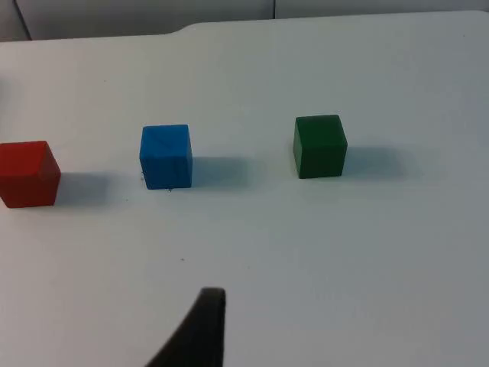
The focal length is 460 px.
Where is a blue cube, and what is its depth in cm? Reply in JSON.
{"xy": [166, 157], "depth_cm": 48.0}
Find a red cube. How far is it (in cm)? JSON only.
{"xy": [28, 173], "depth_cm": 46.8}
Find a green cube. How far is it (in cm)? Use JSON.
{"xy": [320, 146], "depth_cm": 48.9}
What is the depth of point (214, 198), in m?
0.508
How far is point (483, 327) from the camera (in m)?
0.404
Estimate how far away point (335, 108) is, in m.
0.603
